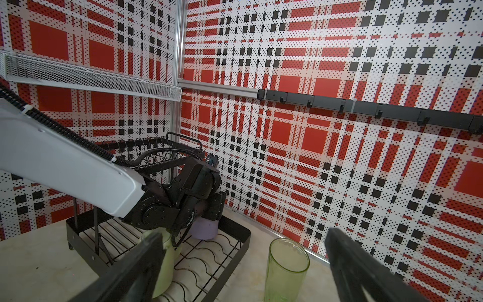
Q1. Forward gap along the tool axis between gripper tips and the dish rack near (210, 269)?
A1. 19.2 centimetres

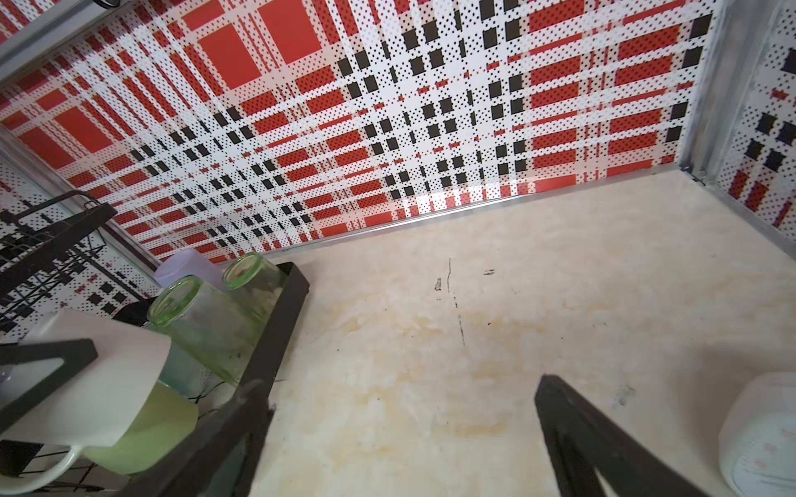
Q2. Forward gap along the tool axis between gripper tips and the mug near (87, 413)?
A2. 6.5 centimetres

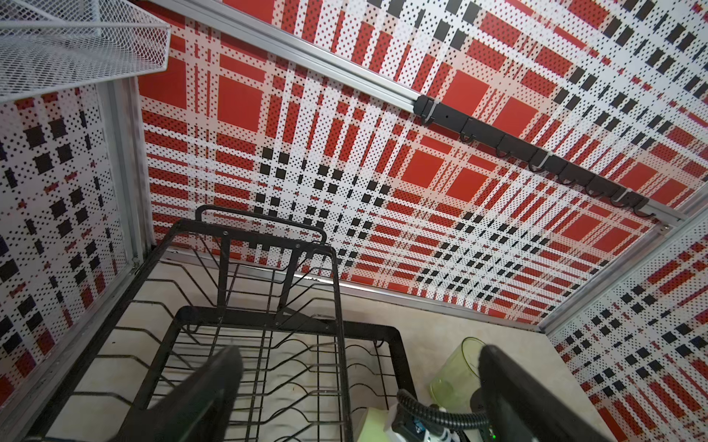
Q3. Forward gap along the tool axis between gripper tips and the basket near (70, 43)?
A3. 24.1 centimetres

